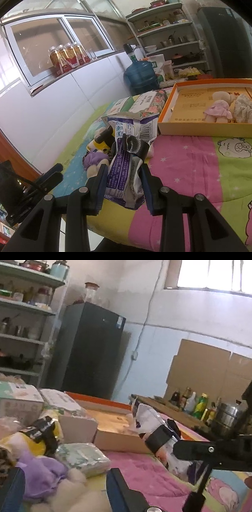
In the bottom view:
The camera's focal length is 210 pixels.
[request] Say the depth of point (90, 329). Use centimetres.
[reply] 212.6
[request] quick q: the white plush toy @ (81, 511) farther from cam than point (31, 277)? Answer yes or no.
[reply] No
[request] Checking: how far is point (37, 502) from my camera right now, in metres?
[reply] 0.144
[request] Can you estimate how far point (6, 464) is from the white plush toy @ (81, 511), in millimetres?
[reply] 85
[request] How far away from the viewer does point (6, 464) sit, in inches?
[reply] 6.3
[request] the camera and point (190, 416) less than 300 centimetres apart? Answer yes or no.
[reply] Yes
